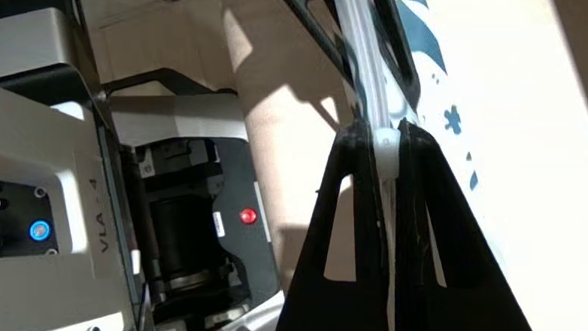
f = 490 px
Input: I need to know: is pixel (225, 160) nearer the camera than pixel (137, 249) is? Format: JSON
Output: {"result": false}
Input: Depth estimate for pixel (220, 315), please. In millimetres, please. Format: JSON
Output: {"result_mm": 863}
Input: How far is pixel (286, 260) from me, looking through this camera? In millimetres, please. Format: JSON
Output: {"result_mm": 300}
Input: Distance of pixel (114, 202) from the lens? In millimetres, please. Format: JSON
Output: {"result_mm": 438}
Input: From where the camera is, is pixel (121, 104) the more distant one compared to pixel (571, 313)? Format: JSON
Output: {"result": true}
